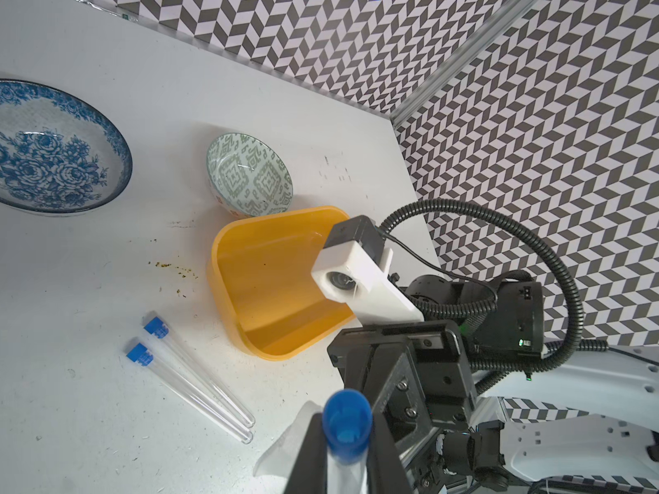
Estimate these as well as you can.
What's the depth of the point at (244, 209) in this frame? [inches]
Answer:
16.3 inches
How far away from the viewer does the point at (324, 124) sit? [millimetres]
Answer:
642 millimetres
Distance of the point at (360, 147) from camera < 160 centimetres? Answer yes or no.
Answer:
yes
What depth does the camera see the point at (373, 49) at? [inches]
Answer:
24.9 inches
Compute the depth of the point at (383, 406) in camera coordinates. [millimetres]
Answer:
164 millimetres
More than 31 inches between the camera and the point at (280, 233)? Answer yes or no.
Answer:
no
